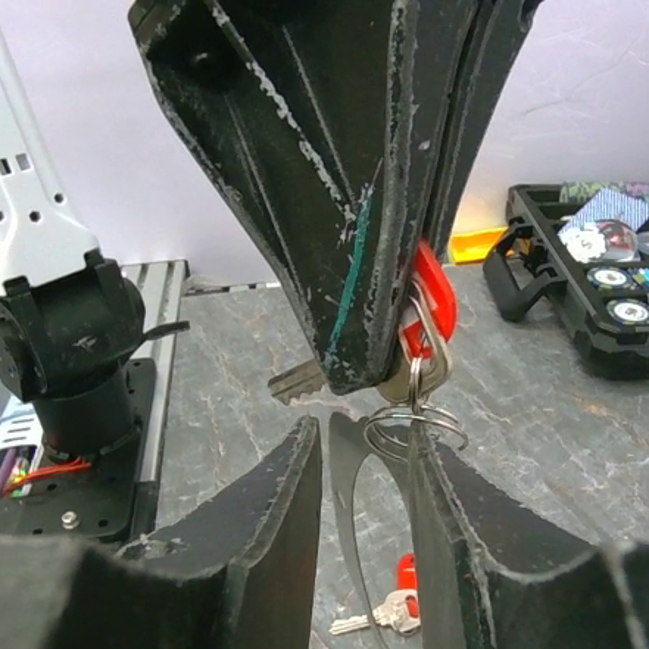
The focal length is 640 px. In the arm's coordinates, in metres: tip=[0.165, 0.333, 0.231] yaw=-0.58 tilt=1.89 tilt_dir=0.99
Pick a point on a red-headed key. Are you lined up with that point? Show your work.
Red-headed key: at (431, 305)
Going straight down, the gripper lands at: (364, 426)
Gap right in the picture ~ 0.014 m
Gap up in the picture ~ -0.008 m (as if seen from straight overhead; perspective puts the point's pixel above the landing spot)
Picture right, in the arm's axes = (cos(yaw), sin(yaw)) = (cos(-0.58), sin(-0.58)) = (0.836, -0.548)
Picture up, in the arm's axes = (-sin(yaw), cos(yaw)) = (0.548, 0.836)
Move = gap right * picture right + gap up * picture up = 0.014 * (0.836, -0.548) + (-0.008) * (0.548, 0.836) = (0.007, -0.014) m
Goal = tip + move = (0.165, 0.333) + (0.007, -0.014) = (0.172, 0.319) m
Distance to move = sqrt(0.007**2 + (-0.014)**2) = 0.016 m
Lined up (within 0.02 m)? 0.016 < 0.02, so yes
